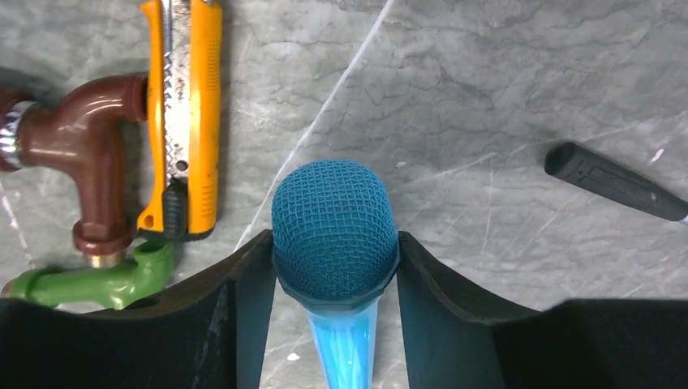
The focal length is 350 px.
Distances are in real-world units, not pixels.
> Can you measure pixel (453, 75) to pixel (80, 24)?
Approx. 161 millimeters.
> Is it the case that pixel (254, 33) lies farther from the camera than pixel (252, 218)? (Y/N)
N.
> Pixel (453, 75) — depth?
Approx. 157 millimeters.
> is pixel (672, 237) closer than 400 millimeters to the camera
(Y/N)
Y.
